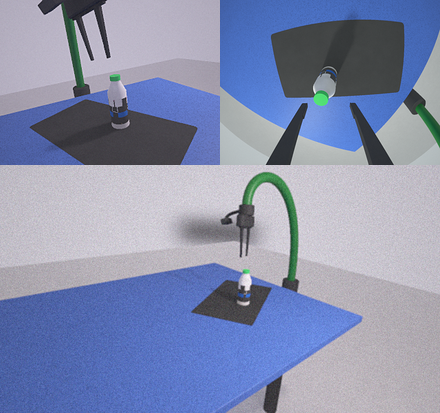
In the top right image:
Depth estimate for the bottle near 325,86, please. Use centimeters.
22.9
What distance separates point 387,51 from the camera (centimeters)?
29.8
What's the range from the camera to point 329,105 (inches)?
15.9
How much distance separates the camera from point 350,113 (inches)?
16.2
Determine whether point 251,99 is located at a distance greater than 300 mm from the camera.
Yep
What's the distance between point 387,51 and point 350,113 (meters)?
0.273
